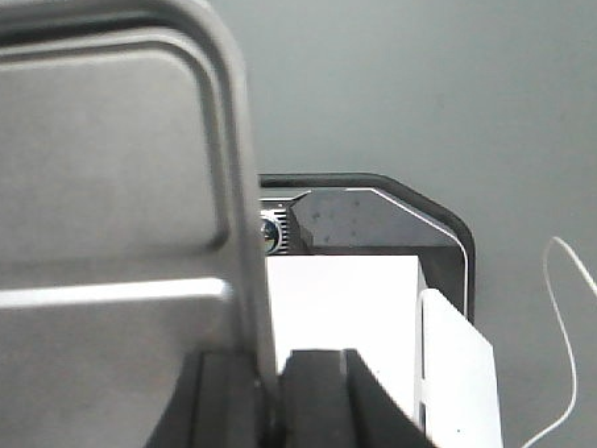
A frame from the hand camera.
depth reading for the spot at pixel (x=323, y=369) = 0.11 m
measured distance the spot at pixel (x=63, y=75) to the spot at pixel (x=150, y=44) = 0.02 m
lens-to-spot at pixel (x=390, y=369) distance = 0.49 m
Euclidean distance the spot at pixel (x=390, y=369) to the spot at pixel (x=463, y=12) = 0.64 m
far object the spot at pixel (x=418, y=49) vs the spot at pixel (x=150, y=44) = the spot at pixel (x=418, y=49)
